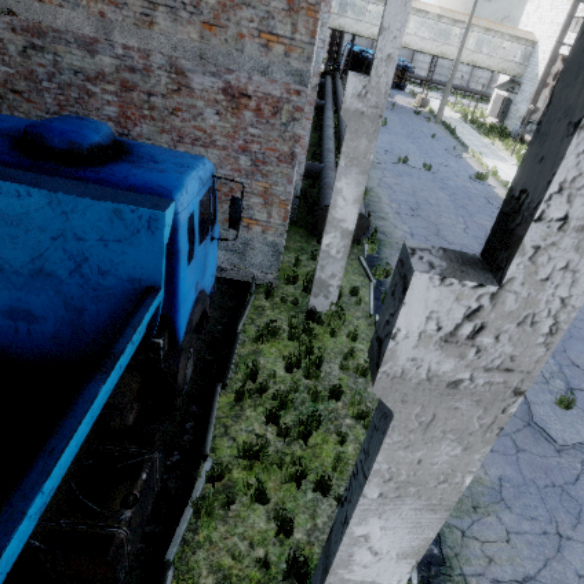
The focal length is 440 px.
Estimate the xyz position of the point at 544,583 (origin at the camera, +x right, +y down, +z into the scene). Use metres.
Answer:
(3.46, 3.99, 5.41)

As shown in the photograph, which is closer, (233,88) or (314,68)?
(233,88)

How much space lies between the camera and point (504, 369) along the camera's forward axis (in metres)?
1.97

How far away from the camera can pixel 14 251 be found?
470 cm

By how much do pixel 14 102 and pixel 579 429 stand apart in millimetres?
12596

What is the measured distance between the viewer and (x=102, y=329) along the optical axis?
16.3ft

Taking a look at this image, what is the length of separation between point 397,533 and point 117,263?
3622 mm

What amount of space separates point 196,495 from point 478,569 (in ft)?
12.9

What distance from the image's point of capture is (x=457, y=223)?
17.1m

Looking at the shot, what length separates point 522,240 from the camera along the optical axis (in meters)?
1.64

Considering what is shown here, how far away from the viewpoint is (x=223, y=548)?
5404 millimetres

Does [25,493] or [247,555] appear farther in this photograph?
[247,555]

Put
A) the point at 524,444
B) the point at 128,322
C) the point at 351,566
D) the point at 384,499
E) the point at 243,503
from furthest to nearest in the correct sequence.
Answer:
1. the point at 524,444
2. the point at 243,503
3. the point at 128,322
4. the point at 351,566
5. the point at 384,499

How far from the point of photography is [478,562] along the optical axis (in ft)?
18.3

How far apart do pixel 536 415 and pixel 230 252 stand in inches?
293

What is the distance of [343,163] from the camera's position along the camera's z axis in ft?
27.8

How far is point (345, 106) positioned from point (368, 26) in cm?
3893

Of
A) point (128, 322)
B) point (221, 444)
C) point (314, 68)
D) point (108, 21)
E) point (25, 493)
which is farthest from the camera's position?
point (314, 68)

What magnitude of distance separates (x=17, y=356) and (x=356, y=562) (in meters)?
4.23

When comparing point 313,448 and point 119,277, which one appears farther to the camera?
point 313,448

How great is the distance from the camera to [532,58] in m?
40.0

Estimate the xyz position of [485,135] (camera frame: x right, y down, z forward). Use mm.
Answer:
(16567, -13211, 36836)

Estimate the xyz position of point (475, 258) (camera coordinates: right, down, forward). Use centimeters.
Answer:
(85, -15, 196)
